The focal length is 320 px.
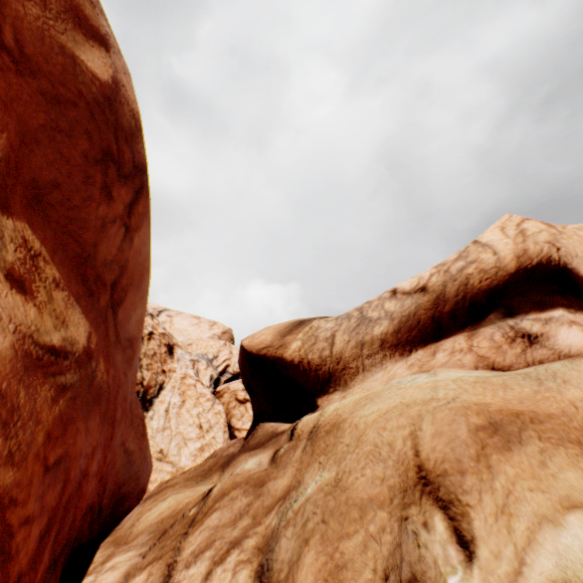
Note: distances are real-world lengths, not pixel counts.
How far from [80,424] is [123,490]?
421 centimetres

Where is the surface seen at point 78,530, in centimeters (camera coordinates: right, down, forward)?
(-295, 331, 439)

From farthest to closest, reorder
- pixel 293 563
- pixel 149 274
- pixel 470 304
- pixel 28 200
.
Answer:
pixel 149 274, pixel 470 304, pixel 28 200, pixel 293 563

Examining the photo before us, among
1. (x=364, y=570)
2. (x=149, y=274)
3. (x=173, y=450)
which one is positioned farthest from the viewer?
(x=173, y=450)

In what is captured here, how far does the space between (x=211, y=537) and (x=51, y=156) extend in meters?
5.07

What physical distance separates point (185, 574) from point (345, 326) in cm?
412

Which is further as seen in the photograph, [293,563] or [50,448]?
[50,448]

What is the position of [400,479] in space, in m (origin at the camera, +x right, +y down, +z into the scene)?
(1.07, 1.84, 3.08)

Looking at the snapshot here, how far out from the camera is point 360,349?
576cm

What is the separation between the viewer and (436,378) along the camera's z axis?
457cm

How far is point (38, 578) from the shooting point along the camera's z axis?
10.6 feet

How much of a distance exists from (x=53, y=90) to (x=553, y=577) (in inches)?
270

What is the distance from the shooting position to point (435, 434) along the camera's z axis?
3.27m

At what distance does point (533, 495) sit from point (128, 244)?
692cm

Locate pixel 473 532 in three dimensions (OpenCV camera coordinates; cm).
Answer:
(149, 198, 256)

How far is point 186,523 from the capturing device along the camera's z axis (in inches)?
159

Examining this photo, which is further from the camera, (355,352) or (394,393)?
(355,352)

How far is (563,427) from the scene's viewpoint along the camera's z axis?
3.32 meters

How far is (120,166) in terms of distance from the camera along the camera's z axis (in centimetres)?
561

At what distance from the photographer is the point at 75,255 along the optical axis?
4.62 metres

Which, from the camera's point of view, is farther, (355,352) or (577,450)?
(355,352)

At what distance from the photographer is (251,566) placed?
325 centimetres

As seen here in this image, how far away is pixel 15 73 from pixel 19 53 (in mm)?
248
